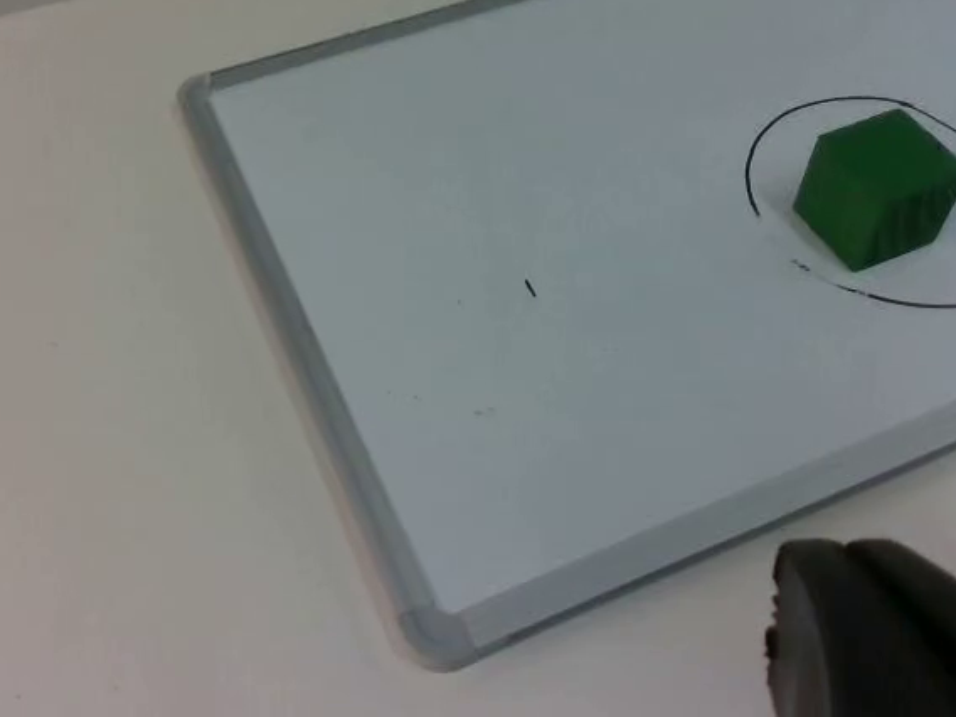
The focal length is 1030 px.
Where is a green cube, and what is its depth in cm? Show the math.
Position in the image: (877, 189)
Opposite edges: (824, 133), (932, 242)
Size in pixels = √((932 − 824)² + (242 − 133)²) = 153 px
True size ≈ 7.6 cm
Distance from the camera = focal length × true size ÷ size in pixels = 1030 × 7.6 ÷ 153 = 51.2 cm
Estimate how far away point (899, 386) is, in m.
0.458
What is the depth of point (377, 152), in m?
0.570
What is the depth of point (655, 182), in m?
0.546
